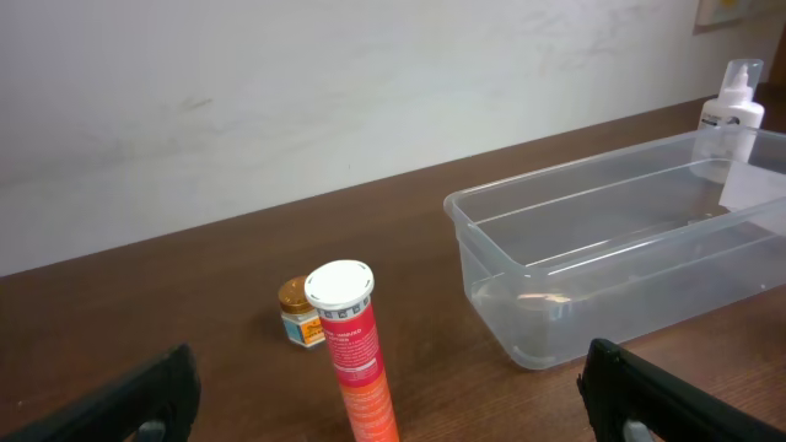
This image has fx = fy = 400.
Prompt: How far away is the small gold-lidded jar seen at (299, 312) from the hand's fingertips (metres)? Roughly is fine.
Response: Approximately 0.25 metres.

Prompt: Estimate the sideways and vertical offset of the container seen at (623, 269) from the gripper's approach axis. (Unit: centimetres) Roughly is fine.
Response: Right 14 centimetres, then down 6 centimetres.

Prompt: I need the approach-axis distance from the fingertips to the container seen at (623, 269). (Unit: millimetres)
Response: Approximately 141 millimetres.

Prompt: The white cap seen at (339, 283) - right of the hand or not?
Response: No.

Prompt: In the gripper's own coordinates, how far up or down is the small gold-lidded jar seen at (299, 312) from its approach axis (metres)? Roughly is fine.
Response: Down 0.14 metres.

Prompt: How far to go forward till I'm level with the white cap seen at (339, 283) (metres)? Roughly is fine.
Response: Approximately 0.08 metres.

